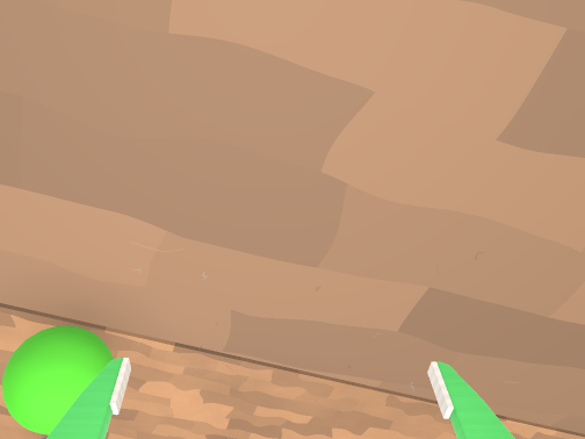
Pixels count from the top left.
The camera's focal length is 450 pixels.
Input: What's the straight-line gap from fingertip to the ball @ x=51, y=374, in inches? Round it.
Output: The fingertips are 6 in from the ball @ x=51, y=374.
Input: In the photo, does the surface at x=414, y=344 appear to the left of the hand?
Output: No
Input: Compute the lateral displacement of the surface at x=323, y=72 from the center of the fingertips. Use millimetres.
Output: Looks like 19 mm to the right.
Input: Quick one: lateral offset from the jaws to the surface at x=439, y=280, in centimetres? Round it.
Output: Approximately 9 cm to the right.
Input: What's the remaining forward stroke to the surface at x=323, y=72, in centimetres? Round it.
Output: About 10 cm along the axis.
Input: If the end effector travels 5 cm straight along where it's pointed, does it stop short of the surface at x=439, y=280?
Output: Yes
